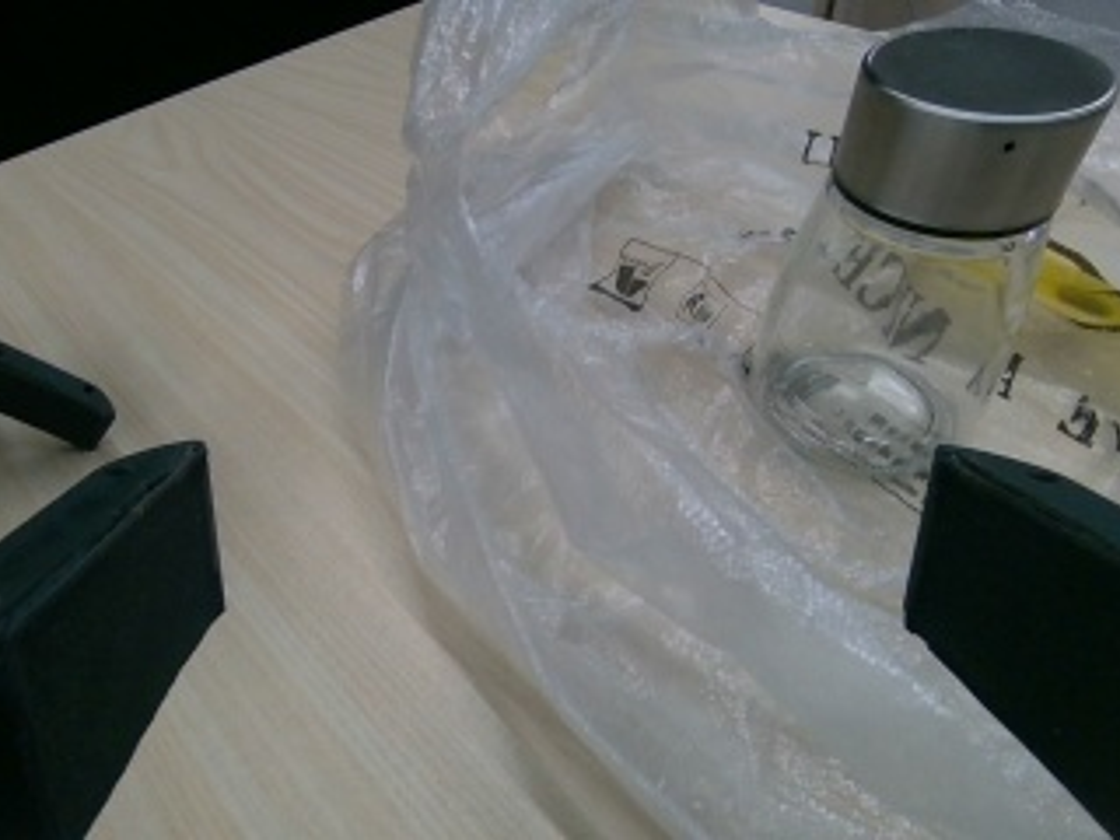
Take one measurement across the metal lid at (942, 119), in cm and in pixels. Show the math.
Actual span: about 4.7 cm
Edge pixels: (856, 91), (1075, 164)
Span in the image = sqrt((1075 - 856)^2 + (164 - 91)^2) = 231 px
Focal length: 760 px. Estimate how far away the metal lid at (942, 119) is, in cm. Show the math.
Depth = focal length * actual span / span in the image = 760 * 4.7 / 231 = 15.5 cm
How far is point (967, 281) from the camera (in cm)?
17.8
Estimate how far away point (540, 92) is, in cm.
29.0
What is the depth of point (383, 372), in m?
0.223
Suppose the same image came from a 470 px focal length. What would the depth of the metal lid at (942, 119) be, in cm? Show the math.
Depth = focal length * actual span / span in the image = 470 * 4.7 / 231 = 9.6 cm
